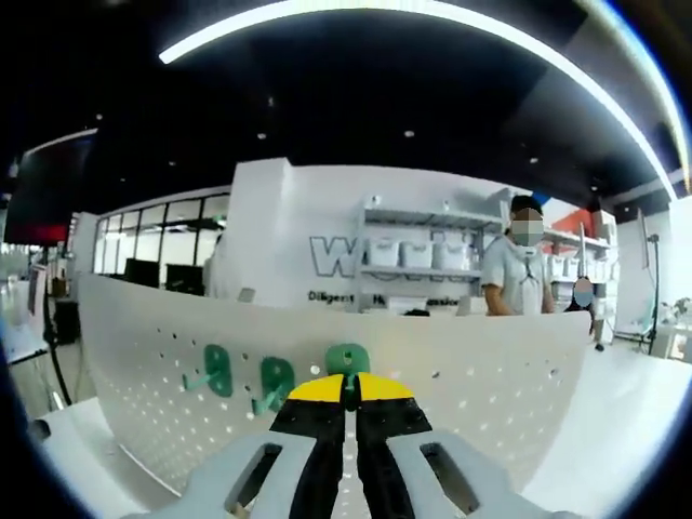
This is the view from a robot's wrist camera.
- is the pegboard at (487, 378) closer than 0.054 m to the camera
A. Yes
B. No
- B. No
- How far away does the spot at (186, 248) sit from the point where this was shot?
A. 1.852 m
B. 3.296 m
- B. 3.296 m
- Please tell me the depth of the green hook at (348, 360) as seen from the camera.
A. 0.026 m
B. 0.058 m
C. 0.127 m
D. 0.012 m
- C. 0.127 m
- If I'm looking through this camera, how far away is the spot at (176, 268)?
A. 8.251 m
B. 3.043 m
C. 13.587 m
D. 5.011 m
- B. 3.043 m
